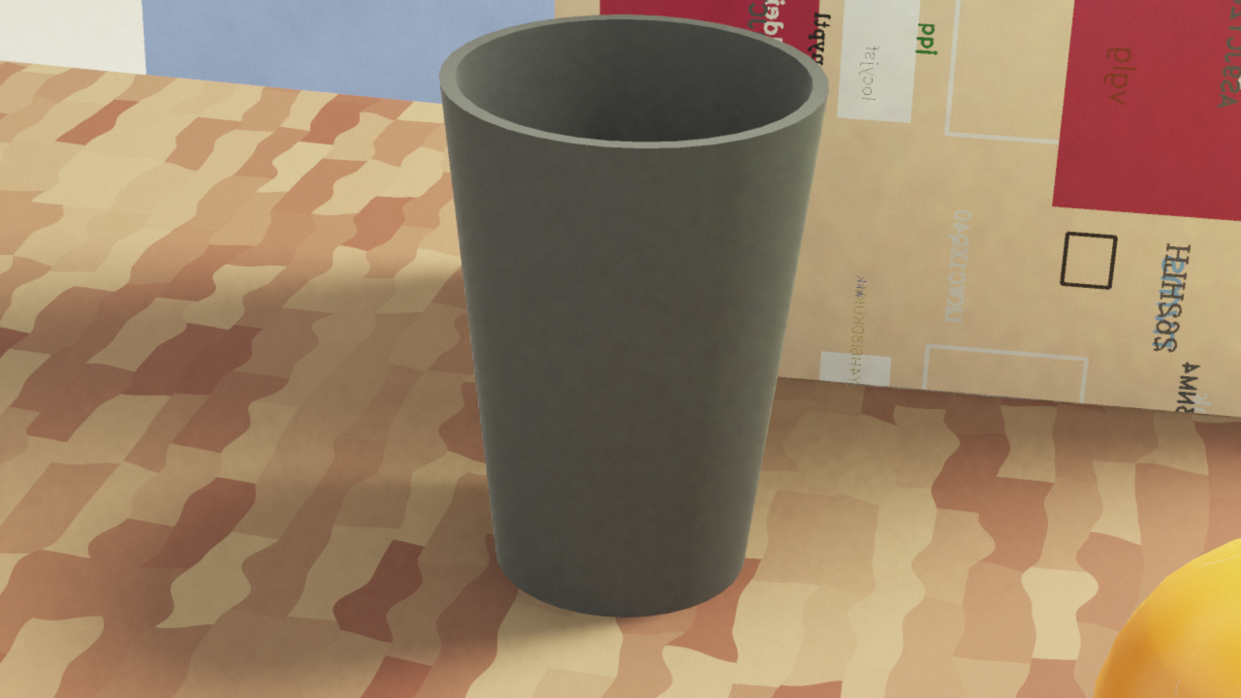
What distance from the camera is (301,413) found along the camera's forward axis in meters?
0.564

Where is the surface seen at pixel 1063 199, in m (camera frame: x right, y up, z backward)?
(0.099, 0.034, -0.556)

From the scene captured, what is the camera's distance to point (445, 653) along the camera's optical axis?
477 mm

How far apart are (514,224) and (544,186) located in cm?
1.2

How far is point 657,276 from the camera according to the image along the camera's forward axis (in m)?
0.449

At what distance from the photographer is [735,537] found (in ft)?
1.623

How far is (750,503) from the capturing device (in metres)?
0.497

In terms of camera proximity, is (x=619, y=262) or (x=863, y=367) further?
(x=863, y=367)

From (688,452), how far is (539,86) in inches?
3.21

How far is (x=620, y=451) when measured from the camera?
0.469 metres

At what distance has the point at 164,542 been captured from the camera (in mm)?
512

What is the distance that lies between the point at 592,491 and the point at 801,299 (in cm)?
11.8

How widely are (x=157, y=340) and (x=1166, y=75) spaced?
24.4 centimetres

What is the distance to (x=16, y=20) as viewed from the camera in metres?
3.079

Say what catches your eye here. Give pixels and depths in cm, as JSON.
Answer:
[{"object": "cup", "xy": [627, 291], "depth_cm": 45.0}]

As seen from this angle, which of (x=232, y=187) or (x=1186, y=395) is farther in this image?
(x=232, y=187)

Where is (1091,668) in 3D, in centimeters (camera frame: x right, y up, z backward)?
(9.1, -6.1, -47.8)

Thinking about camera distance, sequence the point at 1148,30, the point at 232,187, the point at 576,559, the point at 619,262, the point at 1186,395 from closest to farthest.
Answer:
the point at 619,262, the point at 576,559, the point at 1148,30, the point at 1186,395, the point at 232,187
